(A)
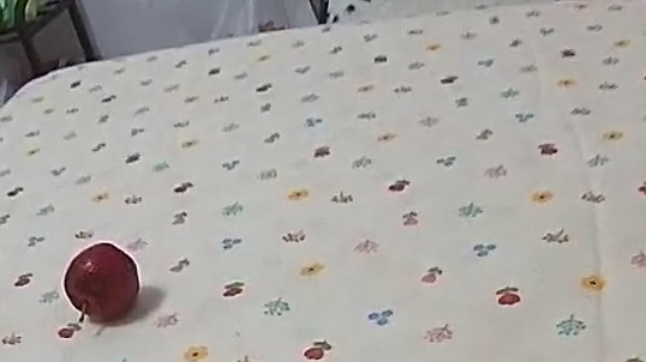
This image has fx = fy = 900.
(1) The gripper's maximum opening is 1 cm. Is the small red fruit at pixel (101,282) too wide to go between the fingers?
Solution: yes
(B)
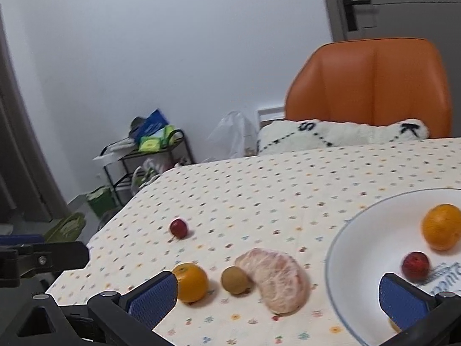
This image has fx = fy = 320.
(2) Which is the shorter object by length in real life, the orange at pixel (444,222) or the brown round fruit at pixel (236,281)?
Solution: the brown round fruit
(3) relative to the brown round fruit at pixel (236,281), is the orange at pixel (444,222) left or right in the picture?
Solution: right
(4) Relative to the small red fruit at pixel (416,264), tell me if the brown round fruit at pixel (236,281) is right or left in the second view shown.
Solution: left
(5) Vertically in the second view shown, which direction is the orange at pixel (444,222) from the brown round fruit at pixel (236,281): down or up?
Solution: up
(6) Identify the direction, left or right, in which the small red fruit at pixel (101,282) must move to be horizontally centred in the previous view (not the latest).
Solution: right
